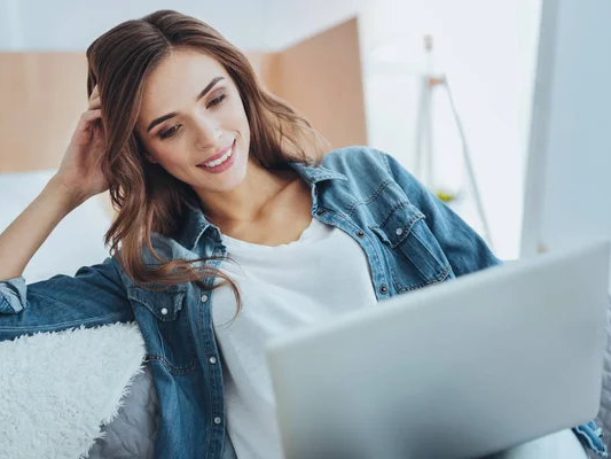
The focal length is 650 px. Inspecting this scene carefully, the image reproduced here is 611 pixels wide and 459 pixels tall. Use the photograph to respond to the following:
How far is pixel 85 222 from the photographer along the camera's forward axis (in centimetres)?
189

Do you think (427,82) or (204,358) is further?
(427,82)

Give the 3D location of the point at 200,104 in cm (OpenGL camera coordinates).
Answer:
(-19, 22, -114)

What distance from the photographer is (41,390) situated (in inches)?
37.5

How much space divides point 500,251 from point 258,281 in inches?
61.9

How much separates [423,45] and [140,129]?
6.32ft

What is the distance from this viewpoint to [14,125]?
2.11 m

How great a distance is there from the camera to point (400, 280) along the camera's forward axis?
119 cm

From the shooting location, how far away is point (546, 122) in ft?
6.51

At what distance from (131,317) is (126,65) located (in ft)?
1.43

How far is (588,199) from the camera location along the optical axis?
1.91 metres

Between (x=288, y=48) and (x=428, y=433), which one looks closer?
(x=428, y=433)

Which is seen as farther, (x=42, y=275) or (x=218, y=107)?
(x=42, y=275)

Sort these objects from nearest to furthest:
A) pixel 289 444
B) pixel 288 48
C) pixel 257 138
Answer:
pixel 289 444
pixel 257 138
pixel 288 48

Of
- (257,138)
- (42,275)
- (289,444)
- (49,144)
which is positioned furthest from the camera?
(49,144)

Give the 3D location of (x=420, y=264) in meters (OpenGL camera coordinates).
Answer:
(0.21, -0.06, -1.18)

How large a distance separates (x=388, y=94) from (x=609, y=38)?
1.28 metres

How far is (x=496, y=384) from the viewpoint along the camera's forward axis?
64 cm

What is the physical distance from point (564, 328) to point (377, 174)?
69cm

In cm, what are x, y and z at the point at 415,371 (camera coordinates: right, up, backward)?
(10, -13, -60)

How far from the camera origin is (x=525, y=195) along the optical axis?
2115 millimetres

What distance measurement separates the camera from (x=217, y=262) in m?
1.15

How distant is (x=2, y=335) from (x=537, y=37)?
74.6 inches
